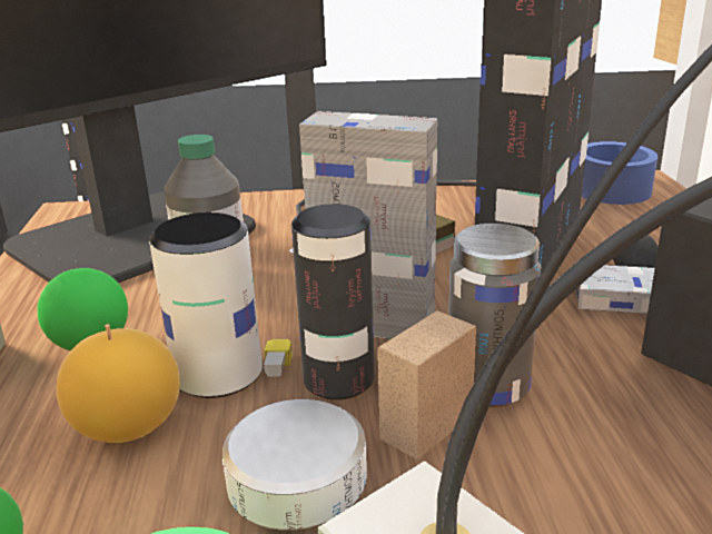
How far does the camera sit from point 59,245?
77.6cm

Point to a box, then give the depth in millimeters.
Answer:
(389, 193), 549 millimeters

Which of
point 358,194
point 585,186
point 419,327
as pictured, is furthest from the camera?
point 585,186

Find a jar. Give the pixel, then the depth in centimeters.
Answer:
(495, 296), 47.4 centimeters

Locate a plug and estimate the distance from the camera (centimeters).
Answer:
[277, 356], 56.6 centimeters

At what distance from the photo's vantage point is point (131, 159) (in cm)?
78.7

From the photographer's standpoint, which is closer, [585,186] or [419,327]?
[419,327]

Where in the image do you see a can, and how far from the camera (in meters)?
(208,302), 0.505 meters

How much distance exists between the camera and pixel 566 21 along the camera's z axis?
560mm

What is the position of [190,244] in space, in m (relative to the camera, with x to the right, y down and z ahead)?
(-0.108, -0.015, 0.491)

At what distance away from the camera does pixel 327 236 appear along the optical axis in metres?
0.474

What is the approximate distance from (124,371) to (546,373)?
30.2cm

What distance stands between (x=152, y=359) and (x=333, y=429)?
12.7cm

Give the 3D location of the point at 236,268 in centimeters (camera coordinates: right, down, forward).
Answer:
(-8.1, 0.1, 50.8)

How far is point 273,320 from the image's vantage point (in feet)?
2.103

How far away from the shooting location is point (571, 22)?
22.64 inches

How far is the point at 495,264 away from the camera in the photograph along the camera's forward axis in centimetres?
46.7

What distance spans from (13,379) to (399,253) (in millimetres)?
308

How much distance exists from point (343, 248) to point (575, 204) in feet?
1.163

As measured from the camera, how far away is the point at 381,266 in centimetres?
57.9
